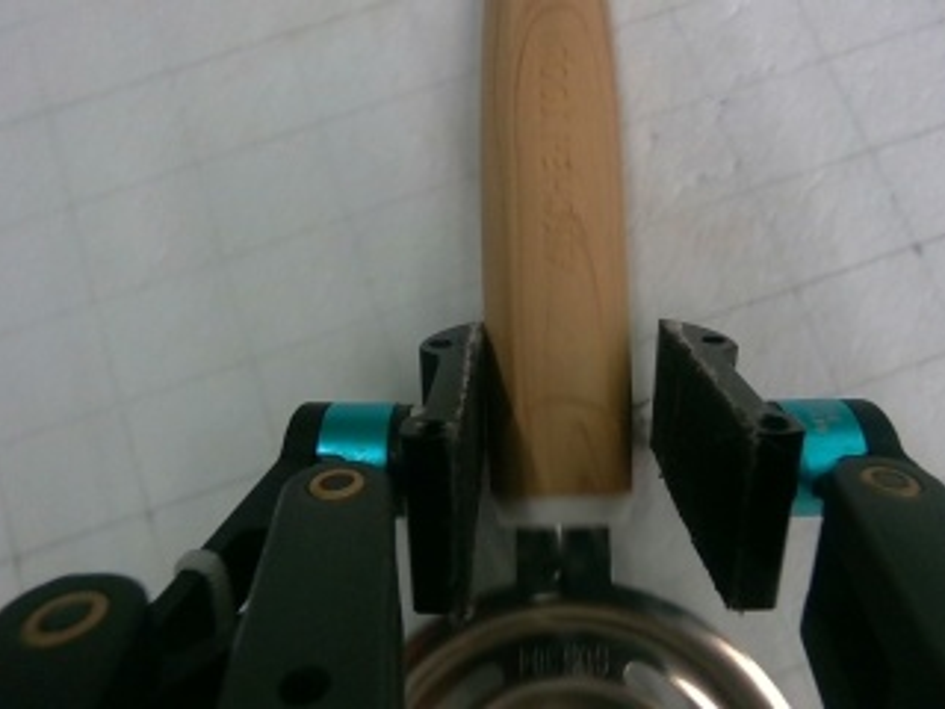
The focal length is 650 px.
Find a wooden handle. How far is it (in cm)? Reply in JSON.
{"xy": [553, 243], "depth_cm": 9.0}
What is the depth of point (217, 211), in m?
0.12
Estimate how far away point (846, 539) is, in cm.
6.1
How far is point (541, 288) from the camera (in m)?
0.09
